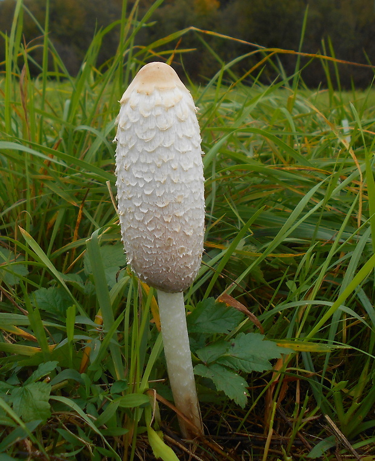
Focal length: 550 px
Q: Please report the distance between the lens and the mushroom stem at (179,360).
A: It's 31 centimetres away.
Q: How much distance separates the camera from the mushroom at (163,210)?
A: I'd say 27 centimetres.
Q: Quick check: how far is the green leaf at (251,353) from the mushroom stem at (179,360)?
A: My estimate is 4 centimetres.
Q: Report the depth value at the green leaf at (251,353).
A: Depth: 31 centimetres.
